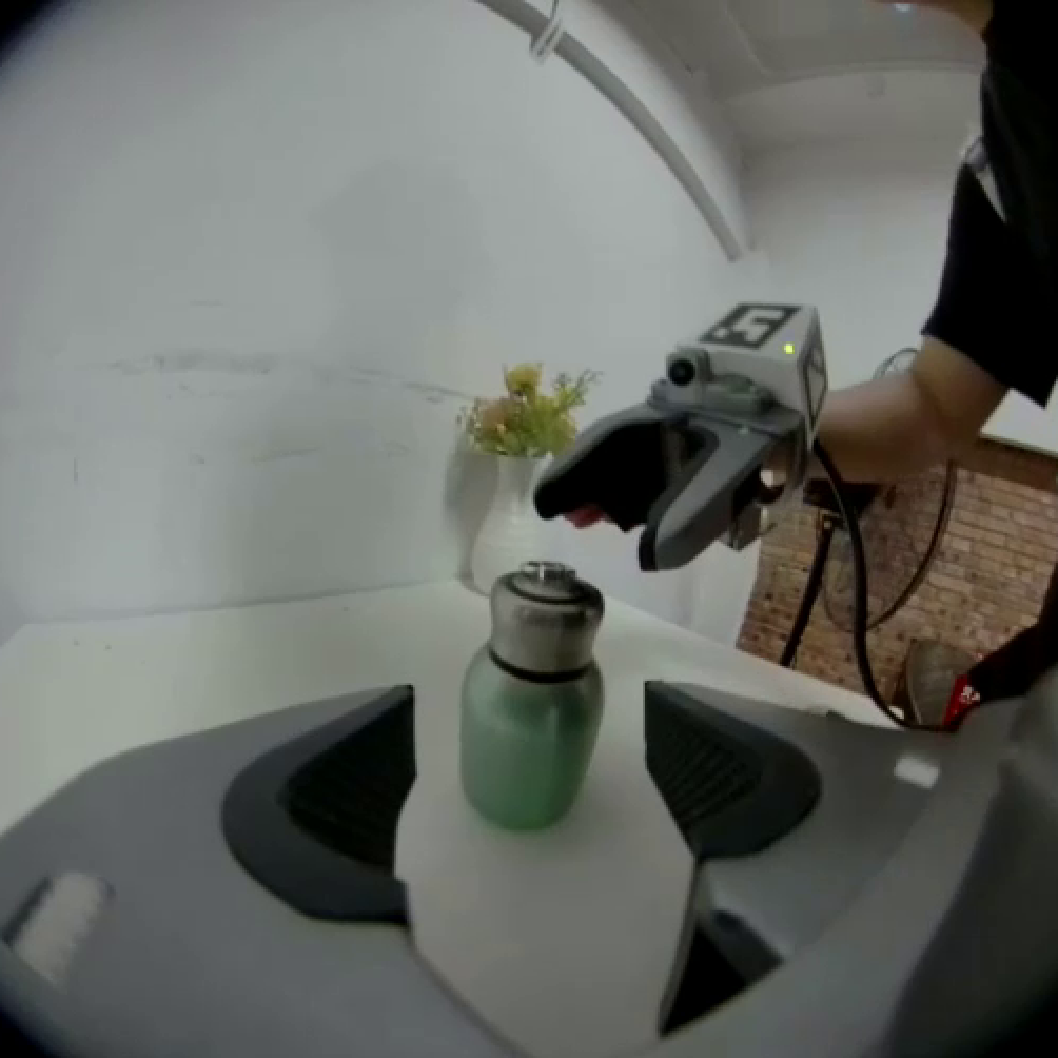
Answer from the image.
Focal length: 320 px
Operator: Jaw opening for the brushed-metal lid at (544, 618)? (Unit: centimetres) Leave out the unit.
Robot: 4.6
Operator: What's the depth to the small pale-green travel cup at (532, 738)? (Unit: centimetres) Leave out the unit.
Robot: 12.0
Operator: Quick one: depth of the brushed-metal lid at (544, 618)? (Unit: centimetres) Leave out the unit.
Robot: 11.9
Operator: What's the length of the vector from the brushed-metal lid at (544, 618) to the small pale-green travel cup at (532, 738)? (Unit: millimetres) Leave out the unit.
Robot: 53
